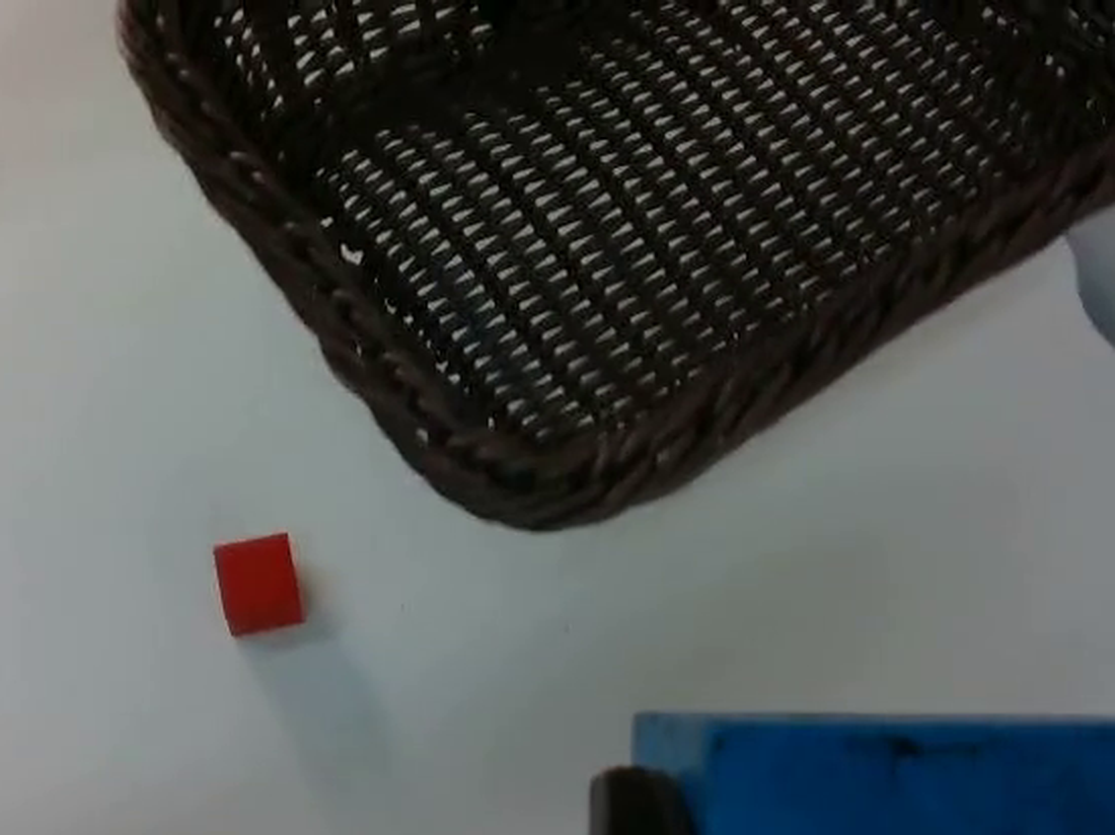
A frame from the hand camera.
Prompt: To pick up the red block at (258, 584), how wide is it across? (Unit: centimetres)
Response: 3.0 centimetres

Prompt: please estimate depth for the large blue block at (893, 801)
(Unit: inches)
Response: 3.7 inches

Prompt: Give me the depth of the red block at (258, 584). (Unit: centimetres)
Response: 47.3 centimetres

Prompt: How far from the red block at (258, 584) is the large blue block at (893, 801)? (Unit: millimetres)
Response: 395 millimetres

